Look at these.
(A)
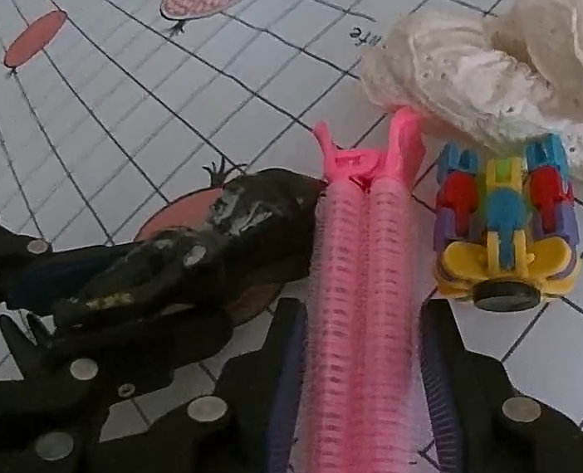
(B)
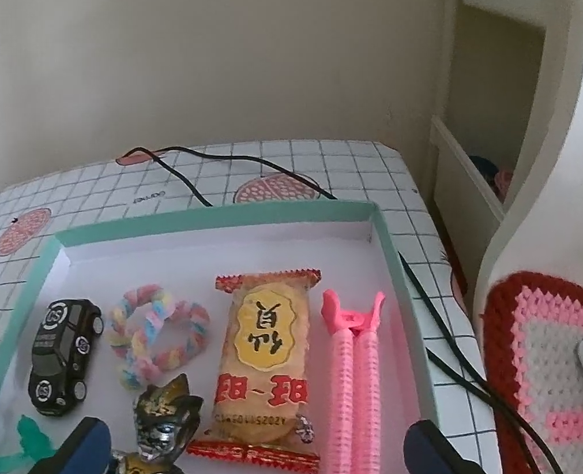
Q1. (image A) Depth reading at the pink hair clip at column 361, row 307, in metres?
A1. The distance from the camera to the pink hair clip at column 361, row 307 is 0.12 meters.

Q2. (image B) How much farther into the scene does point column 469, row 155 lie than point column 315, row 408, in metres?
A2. Point column 469, row 155 is more remote from the camera than point column 315, row 408 by 0.28 meters.

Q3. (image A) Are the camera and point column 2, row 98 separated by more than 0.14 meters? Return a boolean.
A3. true

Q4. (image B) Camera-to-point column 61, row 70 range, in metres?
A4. Judging by eye, point column 61, row 70 is 0.35 meters from the camera.

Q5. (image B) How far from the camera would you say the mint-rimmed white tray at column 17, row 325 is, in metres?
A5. The depth at the mint-rimmed white tray at column 17, row 325 is 0.17 meters.

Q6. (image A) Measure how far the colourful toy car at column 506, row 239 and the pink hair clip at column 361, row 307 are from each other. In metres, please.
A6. Going straight from the colourful toy car at column 506, row 239 to the pink hair clip at column 361, row 307 covers 0.04 meters.

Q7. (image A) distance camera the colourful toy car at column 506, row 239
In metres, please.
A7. The camera sees the colourful toy car at column 506, row 239 at a depth of 0.11 meters.

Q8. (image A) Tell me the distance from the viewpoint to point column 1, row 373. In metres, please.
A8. The depth of point column 1, row 373 is 0.20 meters.

